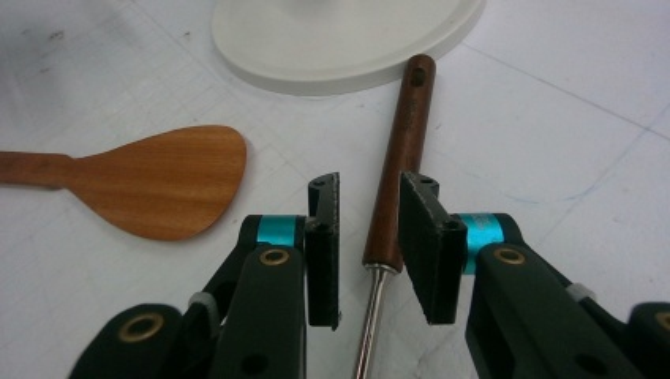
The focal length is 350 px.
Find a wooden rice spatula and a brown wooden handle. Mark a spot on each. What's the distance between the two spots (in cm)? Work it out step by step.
Wooden rice spatula: pixel (158, 185), depth ≈ 19.4 cm
Brown wooden handle: pixel (403, 150), depth ≈ 16.3 cm
Offset across the image ≈ 13.3 cm
Depth offset = 19.4 − 16.3 = 3.1 cm
Total distance = √(offset across the image² + depth offset²) = √(13.3² + 3.1²) = 13.7 cm
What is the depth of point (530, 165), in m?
0.161
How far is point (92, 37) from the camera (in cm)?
31.6
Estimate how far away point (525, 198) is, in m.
0.153
